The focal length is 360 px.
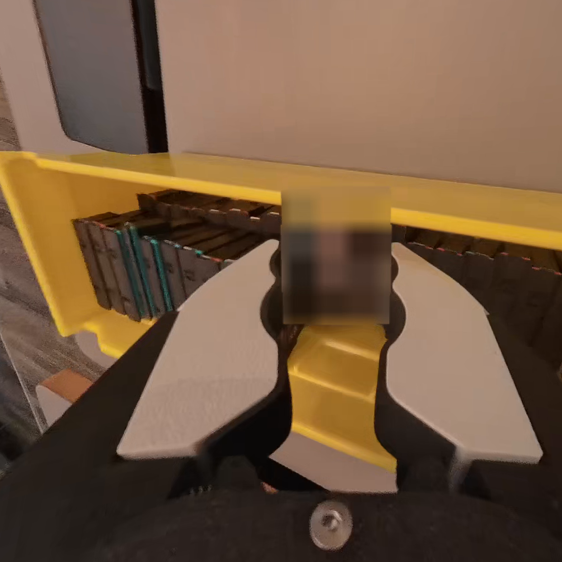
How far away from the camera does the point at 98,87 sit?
28.2cm

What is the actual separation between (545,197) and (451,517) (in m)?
0.14

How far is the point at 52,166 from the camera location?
172mm

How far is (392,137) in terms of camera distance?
18.3 cm

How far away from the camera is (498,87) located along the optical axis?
14.8cm

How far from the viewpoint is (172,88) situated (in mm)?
248

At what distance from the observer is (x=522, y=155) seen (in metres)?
0.15

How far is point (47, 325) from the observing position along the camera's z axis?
2342mm

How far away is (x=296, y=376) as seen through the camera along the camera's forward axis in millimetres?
183

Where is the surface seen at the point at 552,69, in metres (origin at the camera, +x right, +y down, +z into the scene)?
(0.115, -0.089, 0.135)

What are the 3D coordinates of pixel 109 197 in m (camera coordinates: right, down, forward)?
(-0.098, -0.051, 0.236)

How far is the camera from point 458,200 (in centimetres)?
11.6

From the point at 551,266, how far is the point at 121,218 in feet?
0.74

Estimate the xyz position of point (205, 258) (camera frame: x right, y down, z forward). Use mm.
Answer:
(-32, -11, 175)
